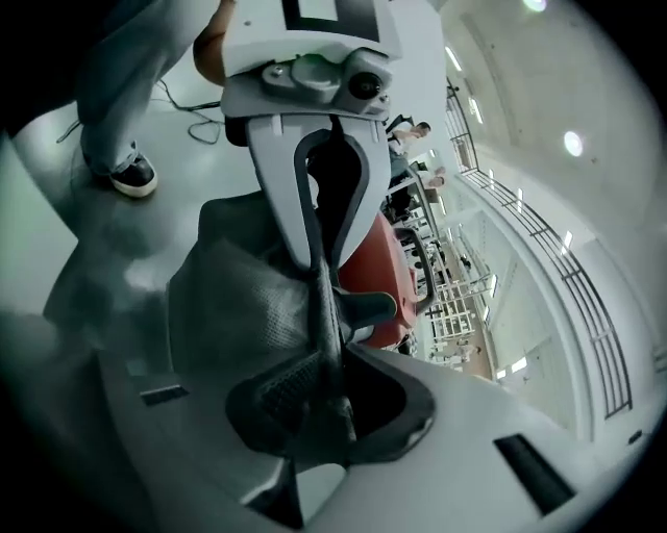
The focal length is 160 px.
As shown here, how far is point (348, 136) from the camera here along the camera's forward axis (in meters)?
0.084

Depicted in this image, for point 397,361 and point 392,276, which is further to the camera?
point 392,276

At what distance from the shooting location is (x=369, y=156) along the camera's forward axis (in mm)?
94

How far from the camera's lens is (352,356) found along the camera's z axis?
90 millimetres

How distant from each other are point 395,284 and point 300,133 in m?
0.152

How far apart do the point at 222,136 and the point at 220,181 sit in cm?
24.2

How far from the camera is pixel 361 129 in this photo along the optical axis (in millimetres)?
85

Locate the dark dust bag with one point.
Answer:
[235,313]

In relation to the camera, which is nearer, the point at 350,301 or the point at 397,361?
the point at 397,361

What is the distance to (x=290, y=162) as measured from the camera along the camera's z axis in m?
0.077

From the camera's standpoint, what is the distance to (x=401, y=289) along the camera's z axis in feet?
0.560

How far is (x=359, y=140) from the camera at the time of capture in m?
0.087

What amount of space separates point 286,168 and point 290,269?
0.214 feet

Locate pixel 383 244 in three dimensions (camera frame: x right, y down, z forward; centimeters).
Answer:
(5.3, -2.4, 16.8)

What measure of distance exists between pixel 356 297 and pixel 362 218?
0.070 meters

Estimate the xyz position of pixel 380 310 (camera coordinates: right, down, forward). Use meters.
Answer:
(0.040, 0.039, 0.130)

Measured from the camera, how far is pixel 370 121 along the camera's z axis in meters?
0.086

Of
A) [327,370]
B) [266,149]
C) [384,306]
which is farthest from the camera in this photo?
[384,306]
